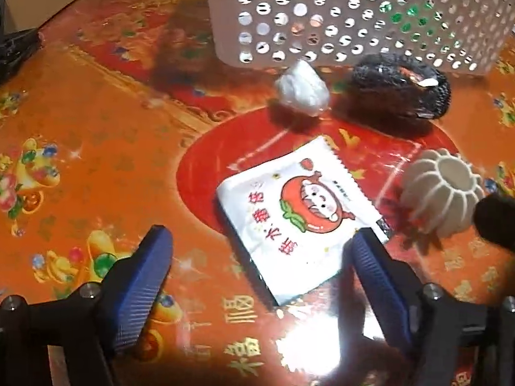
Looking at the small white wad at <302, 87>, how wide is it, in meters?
0.029 meters
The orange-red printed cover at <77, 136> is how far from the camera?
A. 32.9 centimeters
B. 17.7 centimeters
B
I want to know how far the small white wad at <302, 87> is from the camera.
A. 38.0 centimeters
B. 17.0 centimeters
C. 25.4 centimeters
B
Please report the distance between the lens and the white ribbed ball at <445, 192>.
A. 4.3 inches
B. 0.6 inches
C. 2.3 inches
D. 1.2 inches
A
